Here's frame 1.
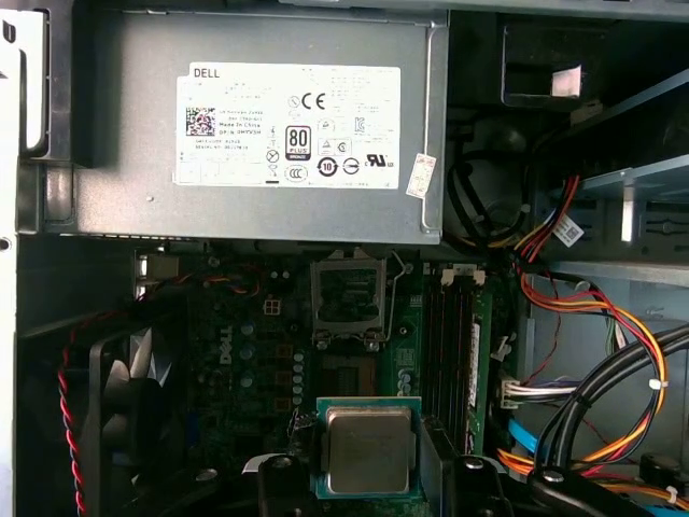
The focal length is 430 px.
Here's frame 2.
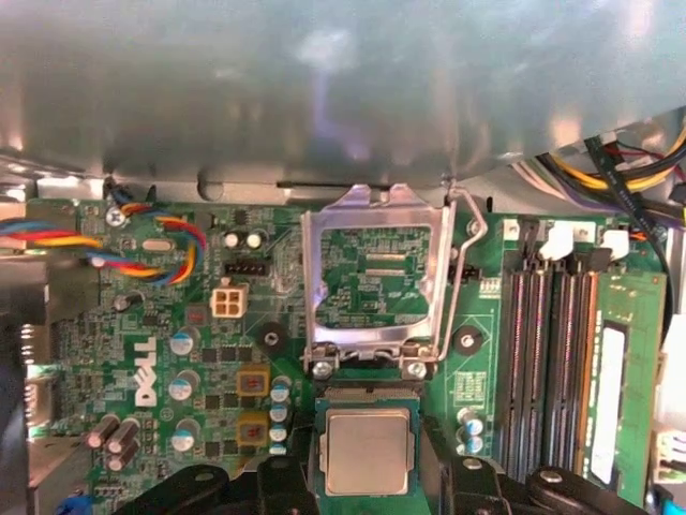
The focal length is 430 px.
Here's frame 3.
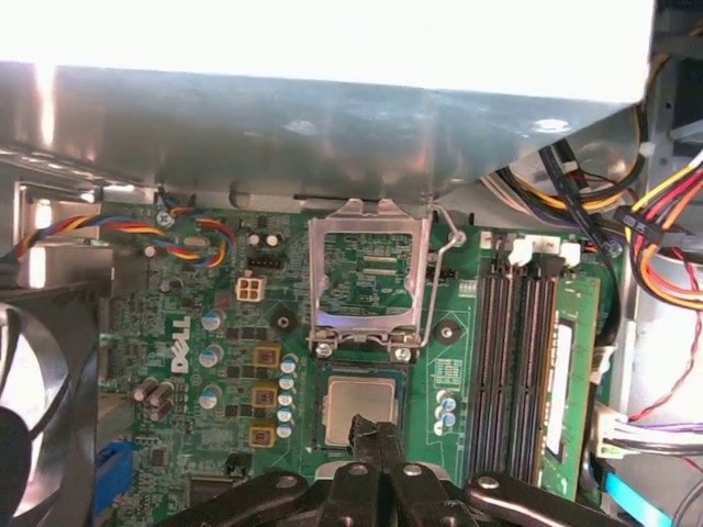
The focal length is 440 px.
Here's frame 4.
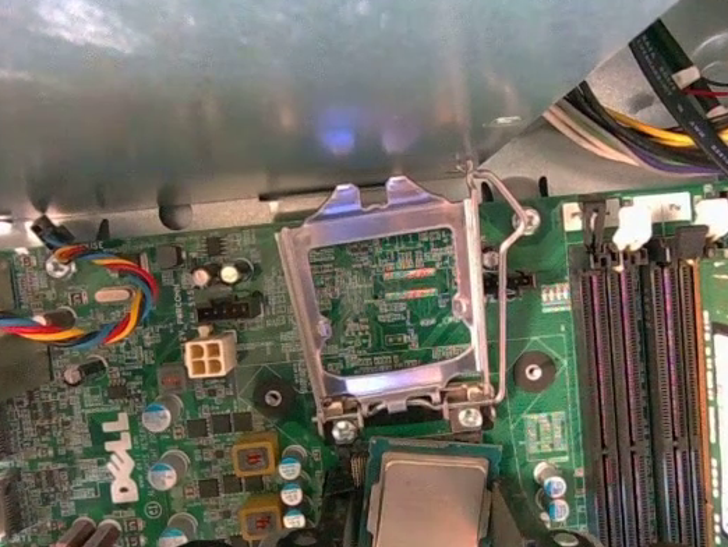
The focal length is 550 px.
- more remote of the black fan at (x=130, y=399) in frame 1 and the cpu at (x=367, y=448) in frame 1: The black fan
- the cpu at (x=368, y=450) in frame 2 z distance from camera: 5.9 inches
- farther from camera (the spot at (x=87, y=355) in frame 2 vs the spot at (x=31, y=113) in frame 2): The spot at (x=87, y=355) in frame 2
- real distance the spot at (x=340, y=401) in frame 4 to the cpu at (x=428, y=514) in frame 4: 1.5 inches
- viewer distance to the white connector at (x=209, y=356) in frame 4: 5.9 inches
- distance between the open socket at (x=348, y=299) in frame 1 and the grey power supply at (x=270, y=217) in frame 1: 5.5 inches
